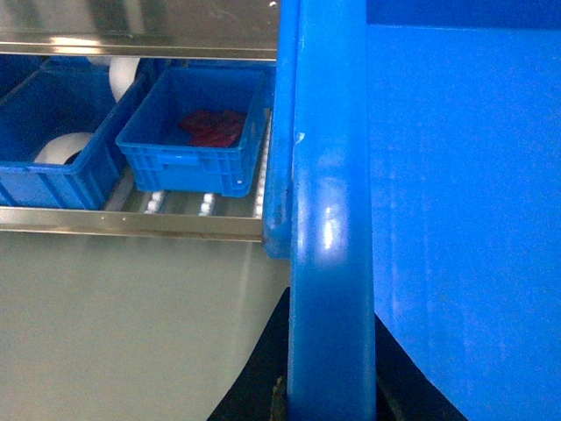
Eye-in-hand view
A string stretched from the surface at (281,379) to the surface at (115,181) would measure 40.1 inches.
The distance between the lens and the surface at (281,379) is 2.8 inches.
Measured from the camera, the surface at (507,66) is 10.6 inches away.
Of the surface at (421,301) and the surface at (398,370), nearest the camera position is the surface at (398,370).
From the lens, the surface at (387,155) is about 10.0 inches away.
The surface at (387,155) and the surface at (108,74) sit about 43.2 inches from each other.
